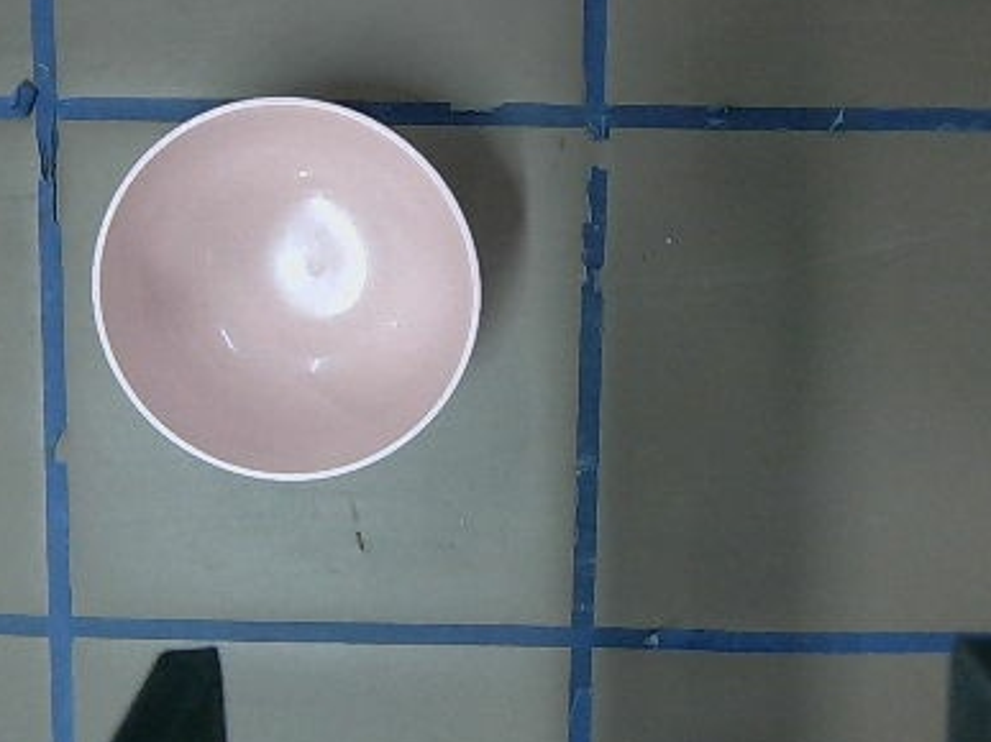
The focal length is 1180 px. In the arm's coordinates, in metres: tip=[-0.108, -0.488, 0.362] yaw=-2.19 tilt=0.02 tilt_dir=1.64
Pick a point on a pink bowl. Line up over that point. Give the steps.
Pink bowl: at (282, 264)
Spot straight below the gripper: (528, 280)
Error right in the image ≈ -0.108 m
Error up in the image ≈ 0.008 m
Image right, in the arm's axes = (cos(yaw), sin(yaw)) = (cos(-2.19), sin(-2.19)) = (-0.580, -0.814)
Image up, in the arm's axes = (-sin(yaw), cos(yaw)) = (0.814, -0.580)
Move = error right * image right + error up * image up = -0.108 * (-0.580, -0.814) + 0.008 * (0.814, -0.580) = (0.069, 0.083) m
Target = tip + move = (-0.108, -0.488) + (0.069, 0.083) = (-0.039, -0.405) m
Distance to move = sqrt(0.069^2 + 0.083^2) = 0.108 m
Lined up before moving (within 0.02 m)? 0.108 >= 0.02, so no
